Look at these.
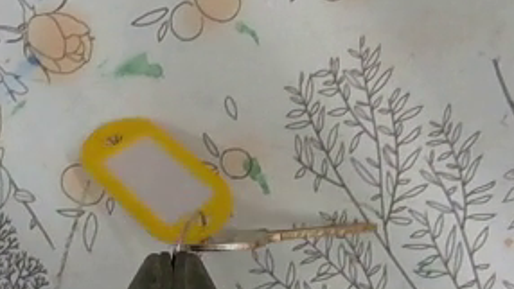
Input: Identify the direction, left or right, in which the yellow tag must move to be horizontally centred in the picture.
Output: Right
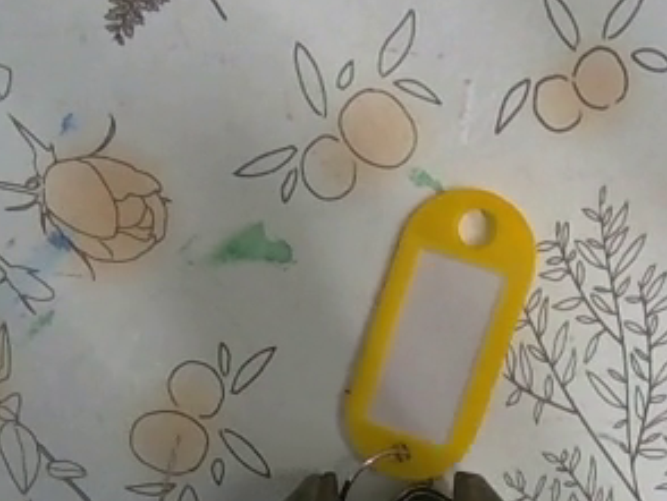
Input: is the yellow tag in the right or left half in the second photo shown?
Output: Right
